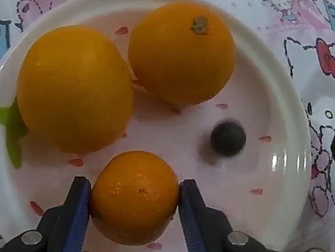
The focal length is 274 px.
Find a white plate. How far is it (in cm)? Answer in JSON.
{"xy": [286, 102], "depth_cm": 16.4}
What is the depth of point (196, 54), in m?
0.133
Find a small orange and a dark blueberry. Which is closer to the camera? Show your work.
Small orange: pixel (134, 196), depth ≈ 10.3 cm
Dark blueberry: pixel (227, 136), depth ≈ 16.9 cm
Compare the depths: 10.3 < 16.9
Closer to the camera: small orange
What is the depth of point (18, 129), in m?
0.142
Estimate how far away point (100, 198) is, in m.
0.107
